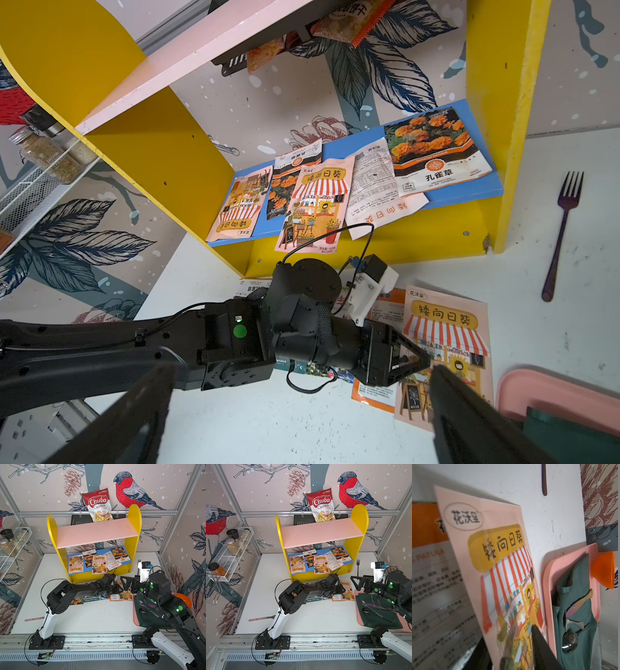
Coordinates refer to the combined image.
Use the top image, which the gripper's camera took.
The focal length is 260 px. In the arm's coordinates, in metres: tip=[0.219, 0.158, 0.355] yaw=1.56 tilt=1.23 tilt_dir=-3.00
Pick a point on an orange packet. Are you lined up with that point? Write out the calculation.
Orange packet: pixel (374, 396)
Where the gripper would land if lowered vertically: (408, 451)
Gap right in the picture ~ -0.031 m
Gap up in the picture ~ 0.060 m
Picture right, in the arm's axes = (cos(yaw), sin(yaw)) = (cos(1.56), sin(1.56)) = (0.011, 1.000)
Picture up, in the arm's axes = (-sin(yaw), cos(yaw)) = (-1.000, 0.011)
Move = gap right * picture right + gap up * picture up = -0.031 * (0.011, 1.000) + 0.060 * (-1.000, 0.011) = (-0.060, -0.030) m
Target = tip + move = (0.219, 0.158) + (-0.060, -0.030) = (0.159, 0.128) m
Distance to move = sqrt((-0.060)**2 + (-0.030)**2) = 0.067 m
Lined up (within 0.02 m)? 0.067 >= 0.02, so no
